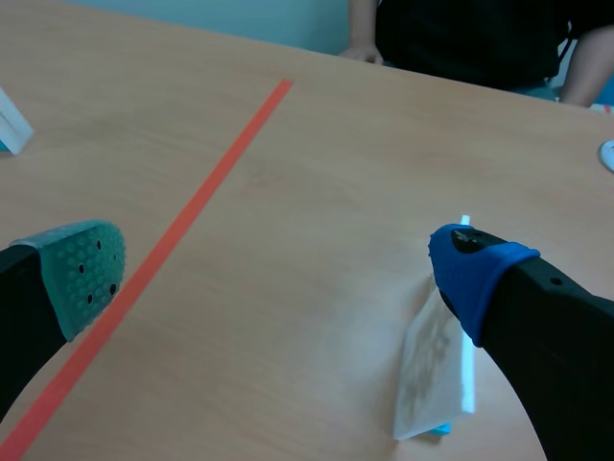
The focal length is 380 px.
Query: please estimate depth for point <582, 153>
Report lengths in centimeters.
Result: 49.3 centimeters
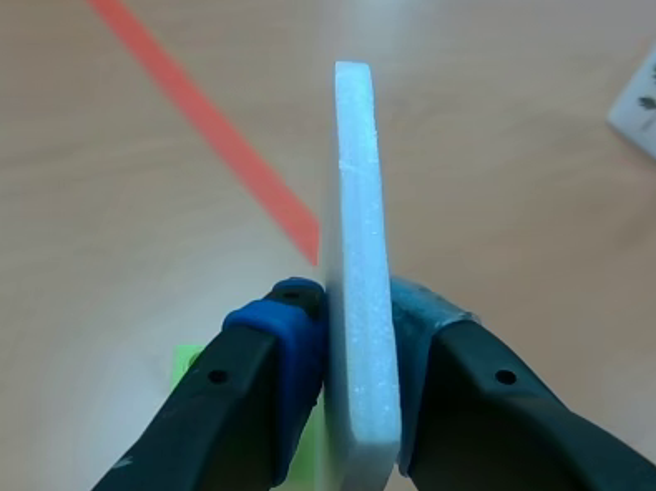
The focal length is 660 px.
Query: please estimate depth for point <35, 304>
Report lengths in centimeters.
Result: 23.1 centimeters
